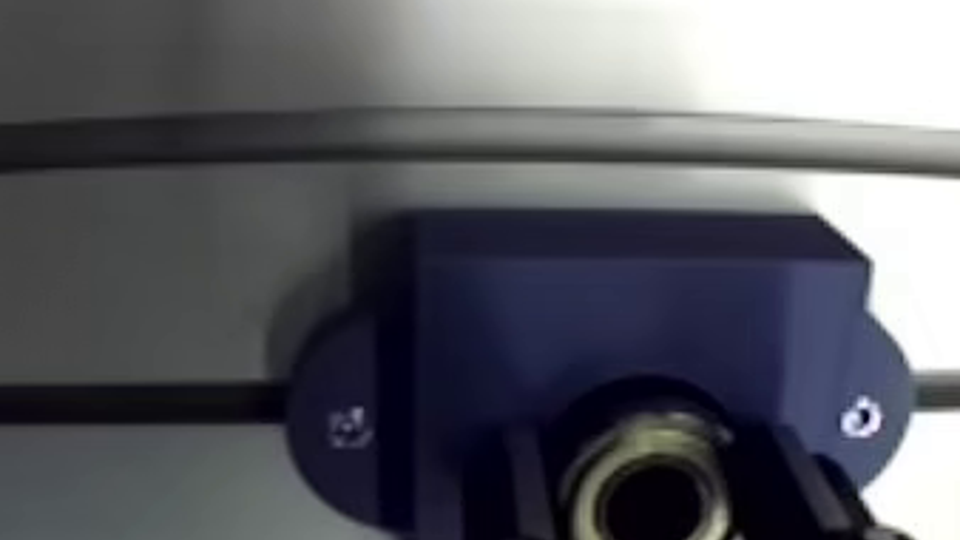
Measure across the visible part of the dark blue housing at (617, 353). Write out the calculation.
Real span ≈ 10.1 cm
Endpoints: (290, 424), (865, 300)
Apparent span = √((865 − 290)² + (424 − 300)²) = 588 px
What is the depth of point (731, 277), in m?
0.17
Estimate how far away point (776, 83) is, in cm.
17.9
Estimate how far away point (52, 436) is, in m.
0.20
